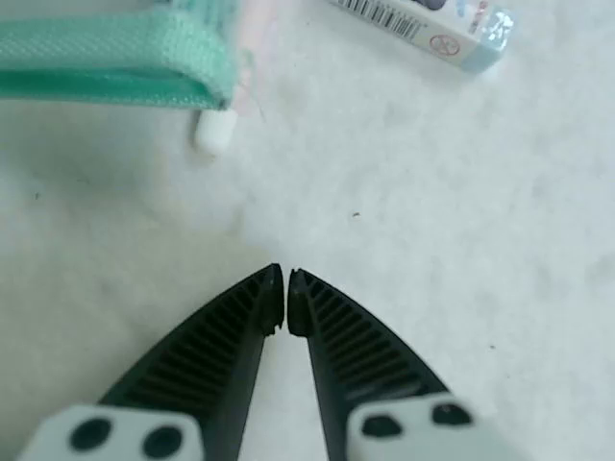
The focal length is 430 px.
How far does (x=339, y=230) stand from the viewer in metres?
0.17

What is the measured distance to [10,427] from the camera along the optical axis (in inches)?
5.74

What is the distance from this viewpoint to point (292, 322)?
5.19 inches

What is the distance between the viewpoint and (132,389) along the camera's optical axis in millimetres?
87

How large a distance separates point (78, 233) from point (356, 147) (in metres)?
0.11

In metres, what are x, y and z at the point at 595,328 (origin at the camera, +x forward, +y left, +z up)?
(0.183, -0.117, -0.041)

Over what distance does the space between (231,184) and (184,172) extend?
0.02 metres

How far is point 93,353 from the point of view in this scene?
0.497 ft

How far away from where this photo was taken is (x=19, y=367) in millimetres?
149

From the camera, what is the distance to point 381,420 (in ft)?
0.25

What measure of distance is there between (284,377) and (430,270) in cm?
7.1

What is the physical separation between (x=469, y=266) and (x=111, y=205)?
0.14 meters

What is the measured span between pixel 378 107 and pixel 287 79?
0.04m

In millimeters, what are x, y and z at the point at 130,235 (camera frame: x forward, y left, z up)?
(159, 68, -2)

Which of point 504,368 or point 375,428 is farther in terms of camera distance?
point 504,368

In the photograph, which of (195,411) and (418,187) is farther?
(418,187)

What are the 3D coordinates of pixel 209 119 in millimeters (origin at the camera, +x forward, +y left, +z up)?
(160, 40, 41)

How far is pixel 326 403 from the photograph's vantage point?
9.7cm

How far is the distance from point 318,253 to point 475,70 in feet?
0.34

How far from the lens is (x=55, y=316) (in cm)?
15.2
